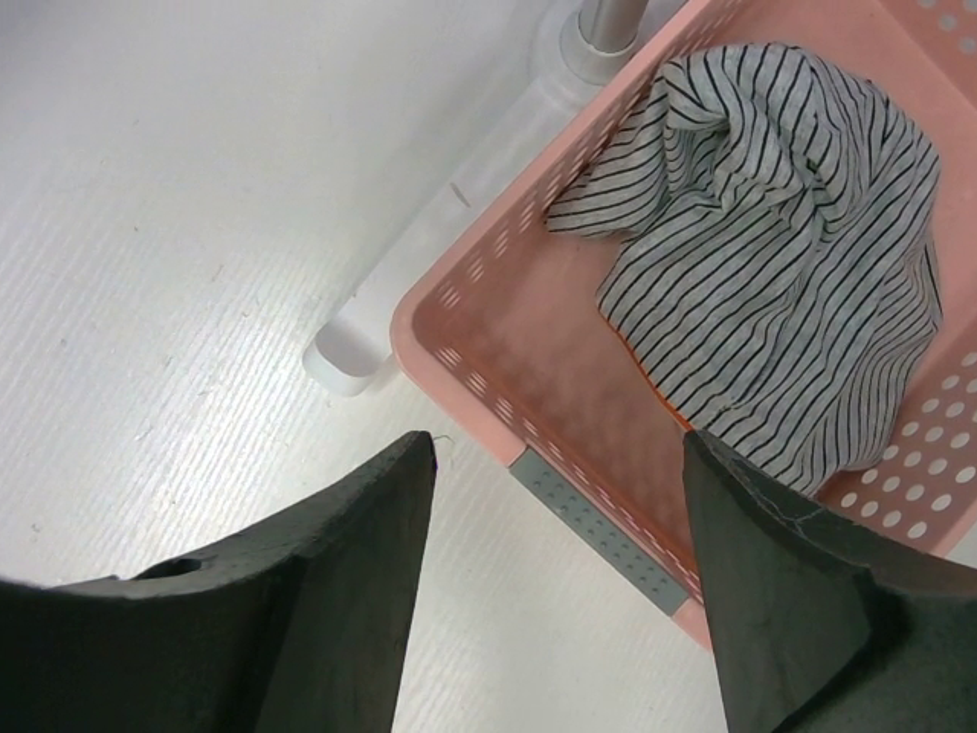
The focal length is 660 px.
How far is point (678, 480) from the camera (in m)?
0.316
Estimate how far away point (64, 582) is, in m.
0.293
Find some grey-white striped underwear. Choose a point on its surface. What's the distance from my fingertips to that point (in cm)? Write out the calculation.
Where the fingertips would meet: at (556, 443), depth ≈ 15.0 cm
Grey-white striped underwear: at (762, 179), depth ≈ 23.7 cm
Ahead = object depth - fingertip depth = 23.7 - 15.0 = 8.7 cm
Right of the fingertips ≈ 7.3 cm
Down from the fingertips ≈ -8.5 cm
Total distance = √(ahead² + right² + down²) = √(8.7² + 7.3² + (-8.5)²) = 14.2 cm
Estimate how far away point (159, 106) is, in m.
0.285
